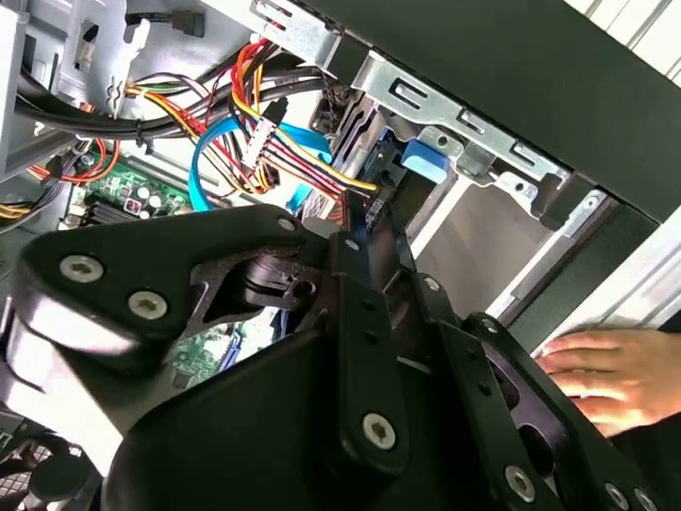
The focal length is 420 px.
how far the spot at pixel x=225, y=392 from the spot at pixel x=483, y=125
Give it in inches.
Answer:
4.6
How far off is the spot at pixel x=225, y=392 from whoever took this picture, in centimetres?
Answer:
6.9
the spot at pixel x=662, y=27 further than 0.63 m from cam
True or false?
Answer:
False.
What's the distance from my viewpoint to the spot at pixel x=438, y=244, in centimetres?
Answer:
30.0
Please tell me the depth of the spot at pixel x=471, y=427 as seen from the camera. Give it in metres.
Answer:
0.075
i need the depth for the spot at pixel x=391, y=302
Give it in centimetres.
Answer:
13.0
